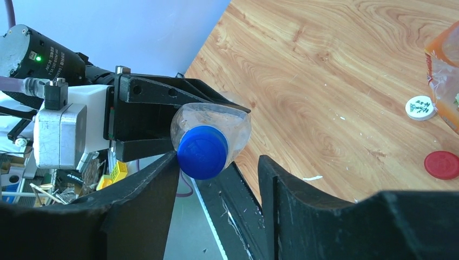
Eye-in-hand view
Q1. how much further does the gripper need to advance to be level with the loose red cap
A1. About 54 mm.

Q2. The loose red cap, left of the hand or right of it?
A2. Right.

